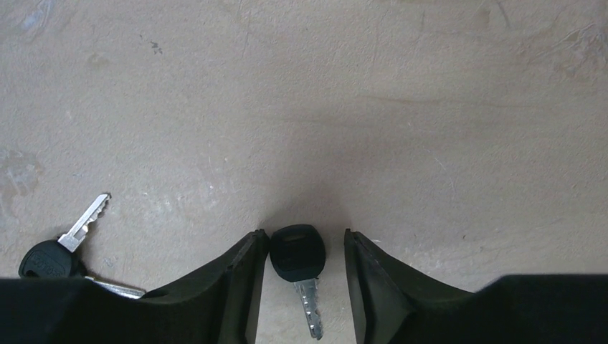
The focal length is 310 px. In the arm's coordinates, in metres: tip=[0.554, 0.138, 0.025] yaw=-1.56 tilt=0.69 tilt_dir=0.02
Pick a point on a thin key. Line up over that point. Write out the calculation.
Thin key: at (70, 240)
Going straight down, the gripper lands at: (305, 231)
Gap right in the image ≈ -0.111 m
Gap up in the image ≈ -0.004 m
Image right, in the arm's axes = (cos(yaw), sin(yaw)) = (cos(-1.56), sin(-1.56)) = (0.011, -1.000)
Image up, in the arm's axes = (-sin(yaw), cos(yaw)) = (1.000, 0.011)
Move = gap right * image right + gap up * image up = -0.111 * (0.011, -1.000) + (-0.004) * (1.000, 0.011) = (-0.005, 0.111) m
Target = tip + move = (0.554, 0.138) + (-0.005, 0.111) = (0.549, 0.249) m
Distance to move = sqrt((-0.005)^2 + 0.111^2) = 0.111 m
Lined up before the move (within 0.02 m)? 0.111 >= 0.02, so no
